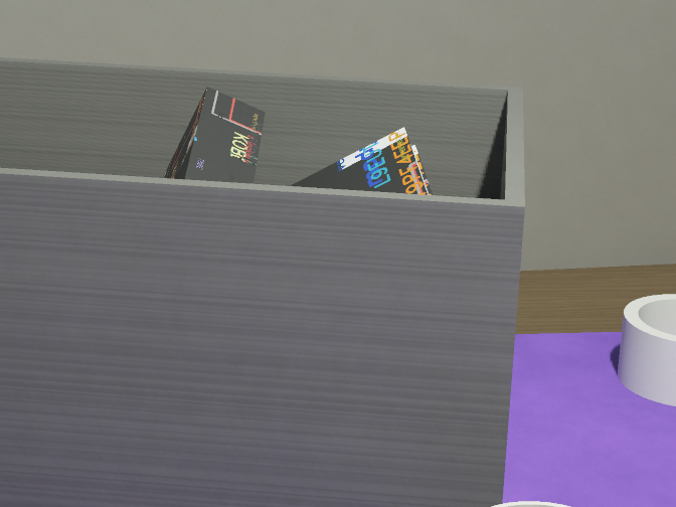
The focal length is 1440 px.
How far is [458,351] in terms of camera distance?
710mm

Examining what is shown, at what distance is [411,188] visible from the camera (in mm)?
826

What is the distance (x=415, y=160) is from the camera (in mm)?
843

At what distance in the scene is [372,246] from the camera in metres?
0.70

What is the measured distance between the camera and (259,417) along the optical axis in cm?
73.5

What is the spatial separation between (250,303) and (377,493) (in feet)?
0.40

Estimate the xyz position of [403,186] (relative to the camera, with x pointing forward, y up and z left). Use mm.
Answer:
(830, 39, -38)

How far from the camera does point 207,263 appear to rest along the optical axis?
71.0 centimetres

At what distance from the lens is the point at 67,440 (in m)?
0.75

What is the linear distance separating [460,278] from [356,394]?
8.2cm

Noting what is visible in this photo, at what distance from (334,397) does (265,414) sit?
3.7 centimetres

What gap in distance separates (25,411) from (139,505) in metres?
0.08

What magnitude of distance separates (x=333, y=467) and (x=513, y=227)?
159 millimetres

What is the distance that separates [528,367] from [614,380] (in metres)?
0.06

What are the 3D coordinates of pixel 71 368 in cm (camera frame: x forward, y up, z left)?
(73.8, -5.9, 13.6)

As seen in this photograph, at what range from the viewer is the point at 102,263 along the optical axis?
2.352ft

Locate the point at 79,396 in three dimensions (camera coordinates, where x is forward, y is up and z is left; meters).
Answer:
(0.743, -0.074, 0.133)

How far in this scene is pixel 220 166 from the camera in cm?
82.6
